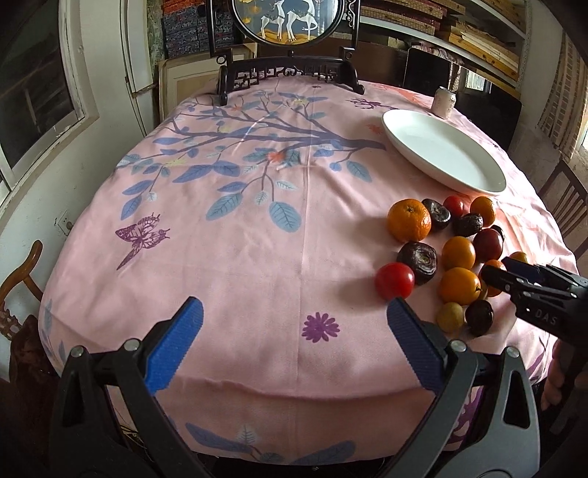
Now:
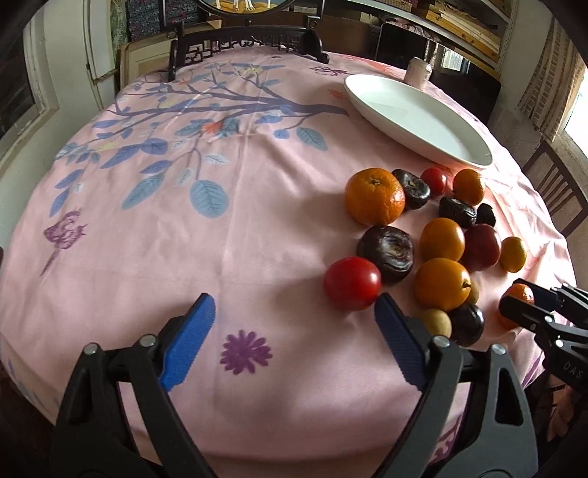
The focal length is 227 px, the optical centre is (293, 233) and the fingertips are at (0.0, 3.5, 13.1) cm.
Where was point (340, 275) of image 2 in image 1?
[386, 275]
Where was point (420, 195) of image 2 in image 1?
[443, 219]
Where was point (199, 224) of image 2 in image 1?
[280, 236]
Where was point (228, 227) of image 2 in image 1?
[303, 240]
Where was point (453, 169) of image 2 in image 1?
[471, 196]
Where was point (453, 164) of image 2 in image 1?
[471, 192]
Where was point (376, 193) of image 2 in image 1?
[411, 218]
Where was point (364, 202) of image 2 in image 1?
[402, 225]
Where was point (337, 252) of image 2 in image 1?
[383, 260]
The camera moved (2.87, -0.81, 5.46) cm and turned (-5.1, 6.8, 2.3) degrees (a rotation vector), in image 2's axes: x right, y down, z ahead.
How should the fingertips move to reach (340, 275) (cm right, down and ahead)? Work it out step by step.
In image 1: (386, 275)
Lens distortion: too large to triangulate
Depth ≈ 11.4 cm
Right of the camera = (x - centre x) × depth / focal length = (340 - 293) × 11.4 / 227 = 2.4 cm
Down from the camera = (y - centre y) × depth / focal length = (275 - 233) × 11.4 / 227 = 2.1 cm
Offset = (right, down, depth) - fingertips = (2.4, 2.1, 11.4) - (0.0, 3.5, 13.1) = (2.4, -1.4, -1.7) cm
Between the fingers? maybe
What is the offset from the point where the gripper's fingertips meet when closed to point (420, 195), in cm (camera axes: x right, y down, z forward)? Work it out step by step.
In image 1: (443, 219)
Lens distortion: too large to triangulate
Depth ≈ 16.4 cm
Right of the camera ≈ 10.5 cm
Down from the camera ≈ -3.2 cm
Offset = (right, down, depth) - fingertips = (10.5, -3.2, 16.4) - (0.0, 3.5, 13.1) = (10.5, -6.7, 3.3) cm
Between the fingers? no
